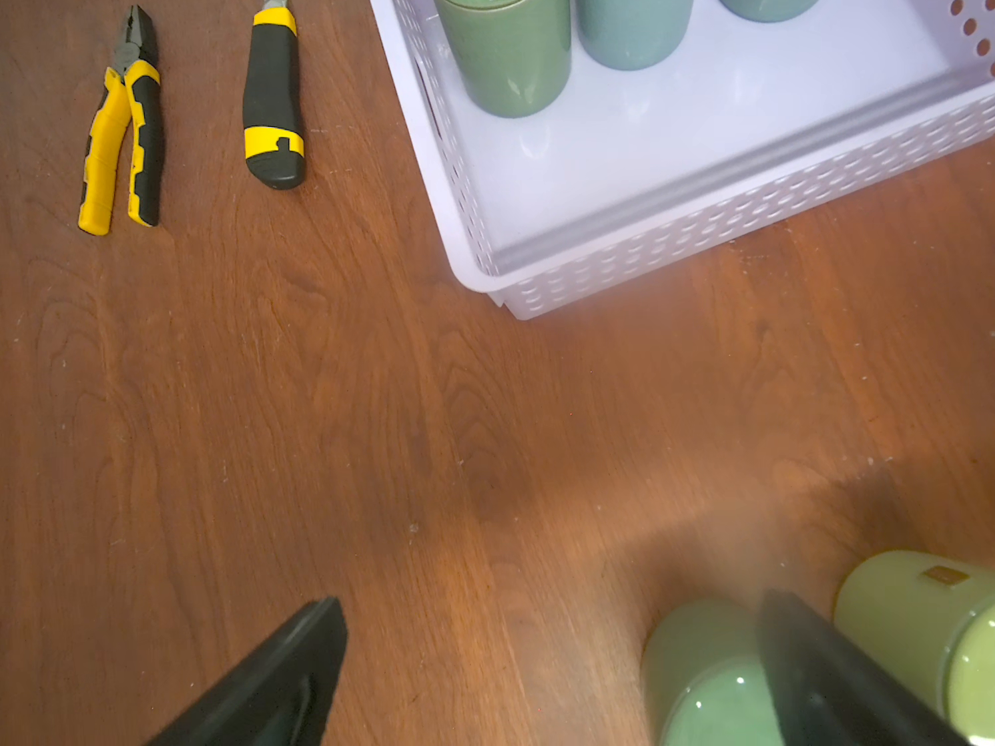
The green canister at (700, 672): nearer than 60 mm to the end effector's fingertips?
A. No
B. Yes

A. No

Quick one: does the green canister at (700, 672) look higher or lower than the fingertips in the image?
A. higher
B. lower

B. lower

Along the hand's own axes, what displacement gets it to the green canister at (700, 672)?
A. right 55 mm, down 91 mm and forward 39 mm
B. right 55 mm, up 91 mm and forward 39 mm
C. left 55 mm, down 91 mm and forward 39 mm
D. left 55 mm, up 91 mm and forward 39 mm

A. right 55 mm, down 91 mm and forward 39 mm

